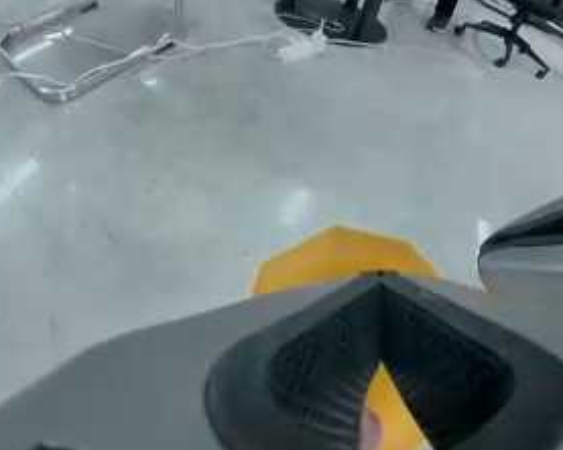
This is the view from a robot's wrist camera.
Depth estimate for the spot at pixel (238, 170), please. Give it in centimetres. approximately 73 centimetres
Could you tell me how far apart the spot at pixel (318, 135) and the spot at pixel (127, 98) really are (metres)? approximately 0.54 metres
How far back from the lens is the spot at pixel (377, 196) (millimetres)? approximately 736 millimetres
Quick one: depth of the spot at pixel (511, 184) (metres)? approximately 0.81 metres
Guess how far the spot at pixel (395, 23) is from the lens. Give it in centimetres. approximately 136 centimetres
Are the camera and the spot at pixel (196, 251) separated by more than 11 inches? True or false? true
